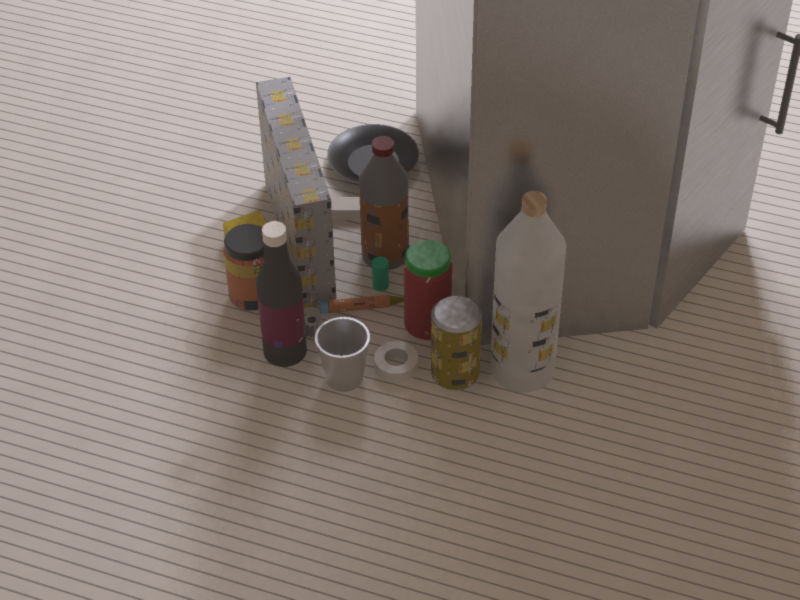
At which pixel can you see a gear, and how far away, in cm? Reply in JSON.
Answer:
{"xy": [312, 324], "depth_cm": 215.9}

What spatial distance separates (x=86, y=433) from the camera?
2.058 m

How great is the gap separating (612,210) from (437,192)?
37.2 cm

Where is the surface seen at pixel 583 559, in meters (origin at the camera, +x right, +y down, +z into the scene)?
(0.224, 0.317, 1.915)

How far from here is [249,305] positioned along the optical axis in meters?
2.194

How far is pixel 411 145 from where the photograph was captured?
95.53 inches

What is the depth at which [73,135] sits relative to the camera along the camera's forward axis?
97.52 inches

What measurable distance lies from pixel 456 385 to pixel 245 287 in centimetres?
32.7

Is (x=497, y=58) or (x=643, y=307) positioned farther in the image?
(x=643, y=307)

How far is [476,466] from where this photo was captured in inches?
79.33

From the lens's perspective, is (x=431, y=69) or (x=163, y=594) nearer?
(x=163, y=594)

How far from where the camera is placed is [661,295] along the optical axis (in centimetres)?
212.8

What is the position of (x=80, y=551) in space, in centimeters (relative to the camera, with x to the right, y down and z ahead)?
(-39.4, 31.0, 192.9)

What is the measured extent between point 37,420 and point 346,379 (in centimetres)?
41.3

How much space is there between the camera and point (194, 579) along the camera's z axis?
190.0cm

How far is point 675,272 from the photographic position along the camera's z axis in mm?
2129

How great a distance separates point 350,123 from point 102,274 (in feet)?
1.592
